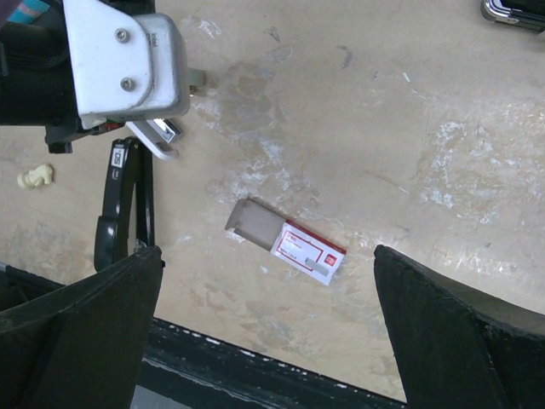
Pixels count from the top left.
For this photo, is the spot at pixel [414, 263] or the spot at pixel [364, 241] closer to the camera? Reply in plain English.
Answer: Between the spot at pixel [414, 263] and the spot at pixel [364, 241], the lens is nearest to the spot at pixel [414, 263].
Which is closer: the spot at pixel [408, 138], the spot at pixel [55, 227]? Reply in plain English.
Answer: The nearer to the camera, of the spot at pixel [408, 138] and the spot at pixel [55, 227], is the spot at pixel [408, 138].
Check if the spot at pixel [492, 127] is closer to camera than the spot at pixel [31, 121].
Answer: no
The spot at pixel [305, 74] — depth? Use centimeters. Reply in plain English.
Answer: Seen from the camera, the spot at pixel [305, 74] lies at a depth of 34.5 centimetres.
